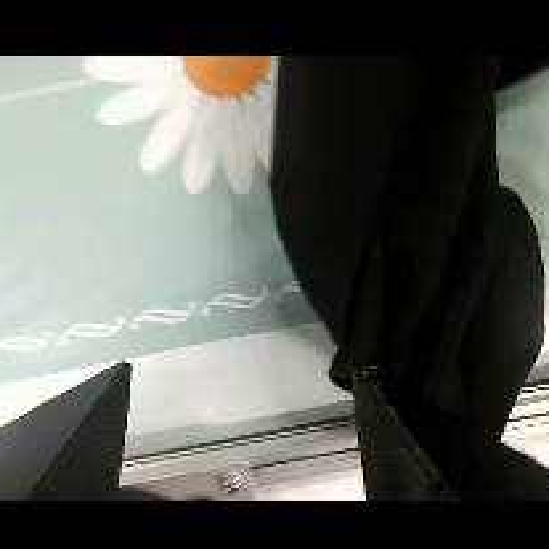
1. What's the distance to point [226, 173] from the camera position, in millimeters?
294 mm.
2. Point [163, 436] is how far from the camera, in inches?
The camera is 13.5 in from point [163, 436].
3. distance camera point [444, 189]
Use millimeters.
It's 297 mm away.
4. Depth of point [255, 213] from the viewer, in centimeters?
30.1 cm, roughly.
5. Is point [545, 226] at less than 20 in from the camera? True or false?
True
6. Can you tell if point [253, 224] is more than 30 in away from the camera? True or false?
False
